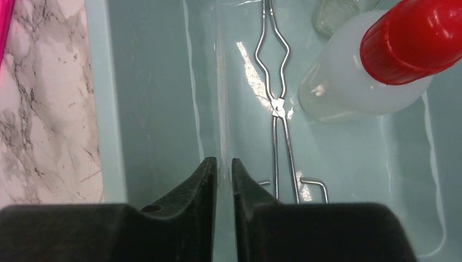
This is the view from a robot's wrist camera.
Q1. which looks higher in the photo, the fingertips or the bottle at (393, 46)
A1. the bottle at (393, 46)

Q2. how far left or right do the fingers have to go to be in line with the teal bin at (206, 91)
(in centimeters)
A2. left by 1.9

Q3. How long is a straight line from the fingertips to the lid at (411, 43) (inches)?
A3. 4.3

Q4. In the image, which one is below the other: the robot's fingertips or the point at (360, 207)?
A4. the point at (360, 207)

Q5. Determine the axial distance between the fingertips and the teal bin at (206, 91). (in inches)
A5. 3.5

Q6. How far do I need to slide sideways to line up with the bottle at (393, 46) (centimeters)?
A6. right by 6.8

